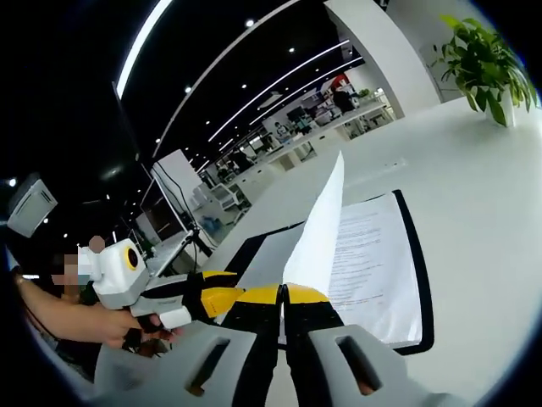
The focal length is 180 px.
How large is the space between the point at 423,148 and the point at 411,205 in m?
0.275

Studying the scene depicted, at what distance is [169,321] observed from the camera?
0.129 metres

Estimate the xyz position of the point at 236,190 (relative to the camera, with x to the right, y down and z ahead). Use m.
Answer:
(-0.811, -0.331, 3.416)

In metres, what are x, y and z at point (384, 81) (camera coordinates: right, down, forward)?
(1.548, -1.822, 1.769)

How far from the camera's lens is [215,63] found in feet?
6.727

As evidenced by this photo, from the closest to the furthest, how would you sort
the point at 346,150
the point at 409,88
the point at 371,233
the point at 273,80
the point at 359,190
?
the point at 371,233 → the point at 359,190 → the point at 346,150 → the point at 409,88 → the point at 273,80

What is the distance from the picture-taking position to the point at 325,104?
4338 millimetres

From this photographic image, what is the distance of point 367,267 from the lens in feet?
0.724

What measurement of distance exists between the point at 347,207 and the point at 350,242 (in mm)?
117

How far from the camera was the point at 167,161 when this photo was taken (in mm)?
4008

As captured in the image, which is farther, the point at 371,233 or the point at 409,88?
the point at 409,88

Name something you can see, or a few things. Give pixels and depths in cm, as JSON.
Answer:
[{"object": "page", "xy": [318, 233], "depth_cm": 15.4}]

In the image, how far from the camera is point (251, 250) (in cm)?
50.9

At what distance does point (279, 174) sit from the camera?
2.920 metres

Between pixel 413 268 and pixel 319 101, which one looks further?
pixel 319 101

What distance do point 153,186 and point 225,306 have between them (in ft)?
1.974

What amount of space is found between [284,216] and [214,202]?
3.266m

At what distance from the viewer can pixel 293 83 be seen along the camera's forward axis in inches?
208.08
